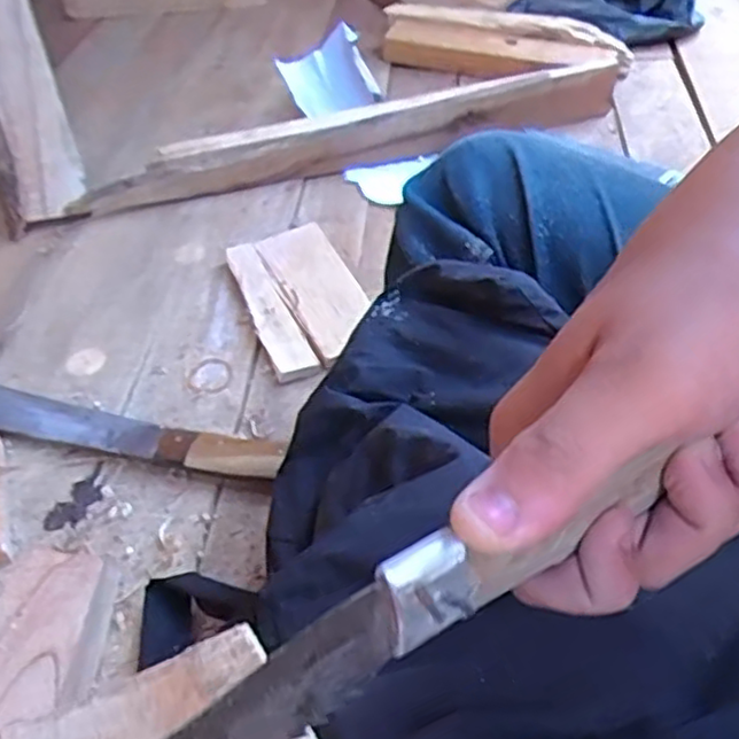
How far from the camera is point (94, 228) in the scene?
2.619 feet

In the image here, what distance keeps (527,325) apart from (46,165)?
0.623 metres

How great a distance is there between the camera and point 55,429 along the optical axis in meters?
0.566

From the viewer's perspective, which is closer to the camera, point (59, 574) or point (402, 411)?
point (402, 411)

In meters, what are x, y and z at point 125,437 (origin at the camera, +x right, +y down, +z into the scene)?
(-0.176, 0.049, 0.554)

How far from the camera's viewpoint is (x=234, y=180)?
82.2cm

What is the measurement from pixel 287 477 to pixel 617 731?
0.188m

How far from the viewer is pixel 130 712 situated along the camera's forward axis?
0.218 meters

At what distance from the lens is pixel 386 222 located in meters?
0.777

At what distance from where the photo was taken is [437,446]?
0.287 m

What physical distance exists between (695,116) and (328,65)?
427mm

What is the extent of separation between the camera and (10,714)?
1.309 ft

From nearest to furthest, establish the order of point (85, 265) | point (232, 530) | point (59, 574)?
point (59, 574)
point (232, 530)
point (85, 265)

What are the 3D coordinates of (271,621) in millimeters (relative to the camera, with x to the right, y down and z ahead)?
(-32, 81, 247)

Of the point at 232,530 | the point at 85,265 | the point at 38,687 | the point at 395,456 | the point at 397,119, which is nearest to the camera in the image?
the point at 395,456

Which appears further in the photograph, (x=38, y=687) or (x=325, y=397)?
(x=38, y=687)

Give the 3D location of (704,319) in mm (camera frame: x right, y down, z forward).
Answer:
(71, -11, 163)

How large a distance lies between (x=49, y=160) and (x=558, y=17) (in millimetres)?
643

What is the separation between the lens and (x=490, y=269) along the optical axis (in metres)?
0.379

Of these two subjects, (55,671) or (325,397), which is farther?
(55,671)

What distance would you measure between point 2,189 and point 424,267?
0.559m

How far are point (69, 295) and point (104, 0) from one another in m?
0.786

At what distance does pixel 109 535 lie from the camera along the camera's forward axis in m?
0.514
